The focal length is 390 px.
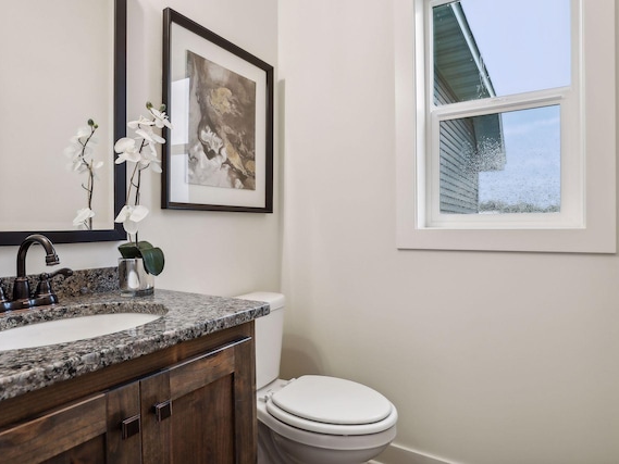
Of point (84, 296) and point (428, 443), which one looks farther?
point (428, 443)

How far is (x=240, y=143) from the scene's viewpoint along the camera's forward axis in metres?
1.72

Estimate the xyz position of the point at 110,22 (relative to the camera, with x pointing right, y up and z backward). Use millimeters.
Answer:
(-628, 661, -1205)

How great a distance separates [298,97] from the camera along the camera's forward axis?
193 cm

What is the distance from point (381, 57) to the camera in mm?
1709

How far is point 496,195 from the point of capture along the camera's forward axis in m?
1.60

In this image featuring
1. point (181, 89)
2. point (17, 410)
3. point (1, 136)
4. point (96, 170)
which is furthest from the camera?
point (181, 89)

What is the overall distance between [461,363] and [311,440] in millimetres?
699

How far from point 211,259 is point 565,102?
148cm

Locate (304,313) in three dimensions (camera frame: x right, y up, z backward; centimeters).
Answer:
(-3, -41, -193)

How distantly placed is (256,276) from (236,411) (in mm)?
922

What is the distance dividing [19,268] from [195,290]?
2.14ft

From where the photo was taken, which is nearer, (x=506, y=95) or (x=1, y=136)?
(x=1, y=136)

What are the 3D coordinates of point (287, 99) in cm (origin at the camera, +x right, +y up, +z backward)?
(-11, 67, -196)

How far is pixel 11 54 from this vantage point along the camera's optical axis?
38.9 inches

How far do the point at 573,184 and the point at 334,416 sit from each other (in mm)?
1187

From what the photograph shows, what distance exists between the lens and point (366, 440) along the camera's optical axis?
1216 mm

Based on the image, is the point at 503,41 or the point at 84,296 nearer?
the point at 84,296

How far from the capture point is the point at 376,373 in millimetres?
1743

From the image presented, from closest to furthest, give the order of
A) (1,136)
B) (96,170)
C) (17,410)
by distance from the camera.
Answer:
(17,410) → (1,136) → (96,170)

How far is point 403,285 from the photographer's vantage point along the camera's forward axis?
1680 mm

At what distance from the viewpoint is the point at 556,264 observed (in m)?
1.40

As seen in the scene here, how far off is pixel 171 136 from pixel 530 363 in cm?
156
